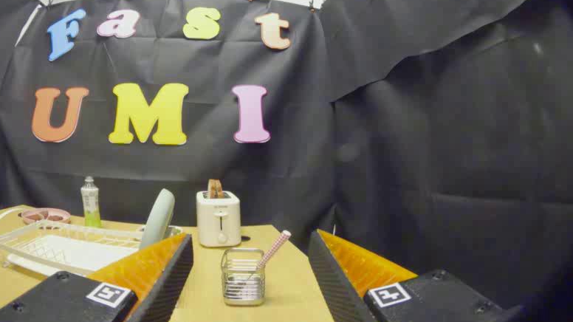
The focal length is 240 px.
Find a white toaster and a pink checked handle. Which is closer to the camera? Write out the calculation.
White toaster: at (218, 218), depth ~ 62.2 cm
Pink checked handle: at (273, 249), depth ~ 33.3 cm
Comparison: 33.3 < 62.2
Closer to the camera: pink checked handle
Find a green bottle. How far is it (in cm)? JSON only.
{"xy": [90, 203], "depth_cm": 60.9}
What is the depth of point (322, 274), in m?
0.107
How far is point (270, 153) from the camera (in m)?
1.097
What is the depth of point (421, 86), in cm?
54.6
